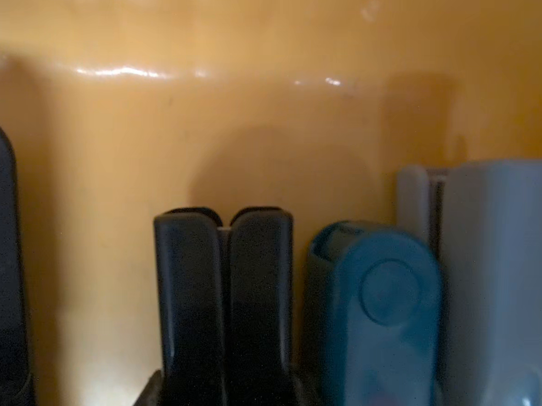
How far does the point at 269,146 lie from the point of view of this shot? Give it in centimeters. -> about 10.6 centimetres
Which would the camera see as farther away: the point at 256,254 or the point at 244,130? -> the point at 244,130
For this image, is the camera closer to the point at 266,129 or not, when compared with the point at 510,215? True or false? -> false
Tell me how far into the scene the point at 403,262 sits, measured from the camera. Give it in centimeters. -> about 8.8 centimetres
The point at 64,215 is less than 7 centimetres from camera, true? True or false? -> false
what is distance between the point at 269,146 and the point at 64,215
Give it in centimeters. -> about 7.1 centimetres
